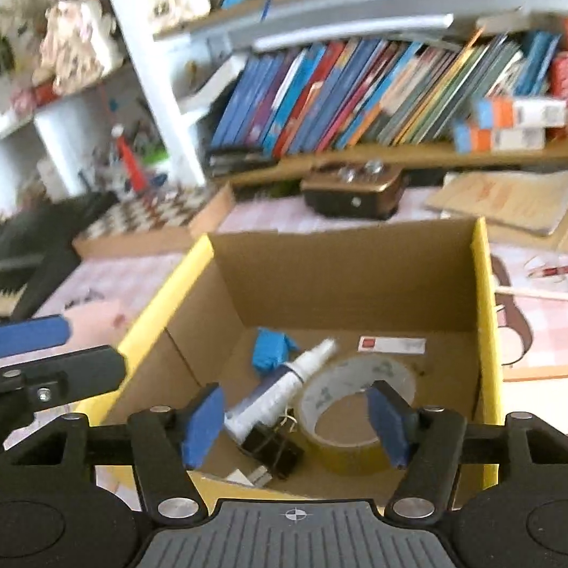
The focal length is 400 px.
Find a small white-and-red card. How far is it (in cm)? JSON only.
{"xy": [390, 345], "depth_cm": 31.4}
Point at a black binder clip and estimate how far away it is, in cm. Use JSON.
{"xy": [272, 447], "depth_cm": 27.9}
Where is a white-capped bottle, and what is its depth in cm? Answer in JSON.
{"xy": [290, 380], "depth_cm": 31.0}
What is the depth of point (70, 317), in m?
0.403
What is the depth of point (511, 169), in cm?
54.1
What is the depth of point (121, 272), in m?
0.606
